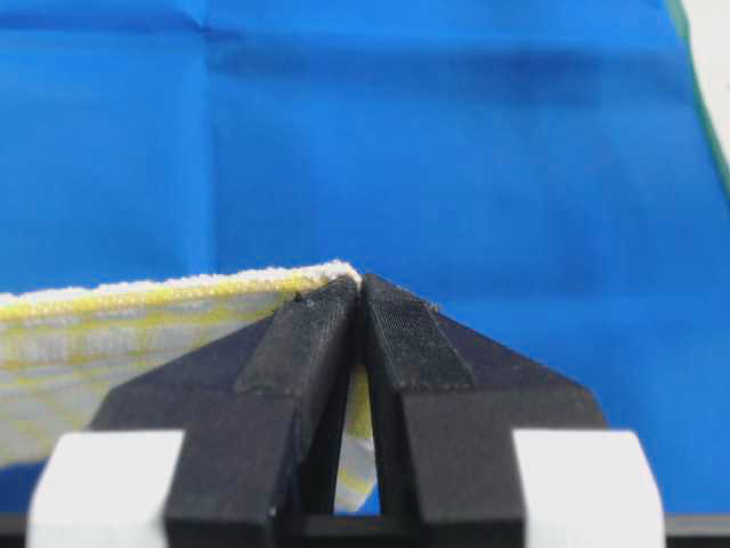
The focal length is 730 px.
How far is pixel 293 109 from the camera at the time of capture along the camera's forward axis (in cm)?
33.1

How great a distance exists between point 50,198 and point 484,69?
211 millimetres

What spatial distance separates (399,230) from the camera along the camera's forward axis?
31.3cm

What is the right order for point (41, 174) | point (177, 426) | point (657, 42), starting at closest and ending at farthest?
point (177, 426) → point (41, 174) → point (657, 42)

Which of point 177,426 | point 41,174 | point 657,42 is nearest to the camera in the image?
point 177,426

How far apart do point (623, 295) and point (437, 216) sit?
8.8cm

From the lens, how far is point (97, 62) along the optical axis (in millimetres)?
325

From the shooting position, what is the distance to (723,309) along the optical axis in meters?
0.322

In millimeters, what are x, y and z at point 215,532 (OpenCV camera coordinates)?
(-12, 23, 64)

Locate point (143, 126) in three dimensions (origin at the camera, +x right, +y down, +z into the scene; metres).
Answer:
(-0.091, -0.062, 0.315)

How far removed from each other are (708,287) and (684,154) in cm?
7.1

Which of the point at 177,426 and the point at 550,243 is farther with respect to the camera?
the point at 550,243

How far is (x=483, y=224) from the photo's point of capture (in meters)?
0.321

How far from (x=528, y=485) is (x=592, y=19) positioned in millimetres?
371

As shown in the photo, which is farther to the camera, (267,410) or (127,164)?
(127,164)

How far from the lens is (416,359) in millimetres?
93

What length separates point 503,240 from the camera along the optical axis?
31.9 cm

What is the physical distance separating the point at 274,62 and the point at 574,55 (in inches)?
6.10

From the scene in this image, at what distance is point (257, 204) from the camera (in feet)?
1.008

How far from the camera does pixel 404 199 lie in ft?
1.051

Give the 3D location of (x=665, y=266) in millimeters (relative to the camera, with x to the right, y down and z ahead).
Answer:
(142, -1, 328)

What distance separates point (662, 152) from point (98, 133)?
0.264 m

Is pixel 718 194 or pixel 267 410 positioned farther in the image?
pixel 718 194
